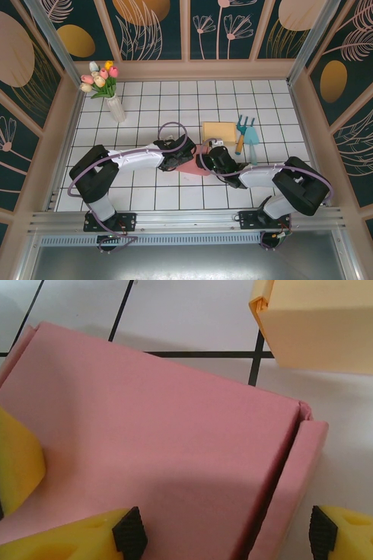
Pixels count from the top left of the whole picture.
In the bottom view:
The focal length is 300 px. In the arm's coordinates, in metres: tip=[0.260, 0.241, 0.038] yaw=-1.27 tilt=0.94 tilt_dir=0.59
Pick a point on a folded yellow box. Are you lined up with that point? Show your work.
Folded yellow box: at (363, 295)
Where the gripper would land if it went straight down: (224, 523)
Offset right in the picture ≈ 0.052 m
Offset up in the picture ≈ 0.062 m
Picture right, in the arm's axes = (cos(yaw), sin(yaw)) = (cos(-1.27), sin(-1.27)) = (0.296, -0.955)
Picture up, in the arm's axes = (-sin(yaw), cos(yaw)) = (0.955, 0.296)
Move = offset right · picture right + offset up · picture up = 0.052 · (0.296, -0.955) + 0.062 · (0.955, 0.296) = (0.075, -0.031) m
New position = tip + move = (0.260, 0.241) + (0.075, -0.031) = (0.335, 0.210) m
Distance to move = √(0.075² + (-0.031)²) = 0.081 m
Lined up (within 0.02 m)? 0.081 ≥ 0.02, so no
